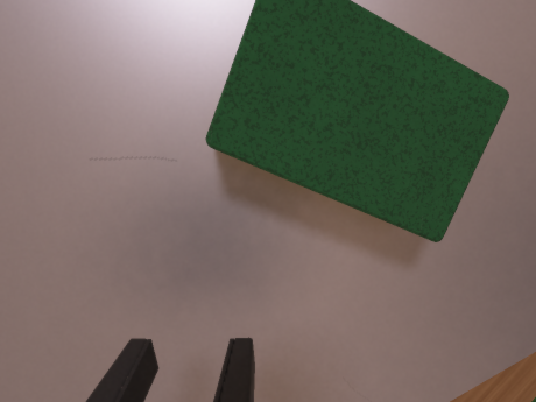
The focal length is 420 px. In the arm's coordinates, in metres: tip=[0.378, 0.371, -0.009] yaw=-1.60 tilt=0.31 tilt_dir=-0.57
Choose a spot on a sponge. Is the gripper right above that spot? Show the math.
Sponge: pixel (354, 107)
Where the gripper would land: (213, 274)
Error right in the picture ≈ 0.052 m
Error up in the picture ≈ 0.066 m
Picture right, in the arm's axes = (cos(yaw), sin(yaw)) = (cos(-1.60), sin(-1.60)) = (-0.029, -1.000)
Picture up, in the arm's axes = (-sin(yaw), cos(yaw)) = (1.000, -0.029)
Move = error right × picture right + error up × picture up = 0.052 × (-0.029, -1.000) + 0.066 × (1.000, -0.029) = (0.064, -0.054) m
Target = tip + move = (0.378, 0.371) + (0.064, -0.054) = (0.442, 0.317) m
Distance to move = √(0.064² + (-0.054)²) = 0.084 m
Lined up (within 0.02 m)? 0.084 ≥ 0.02, so no
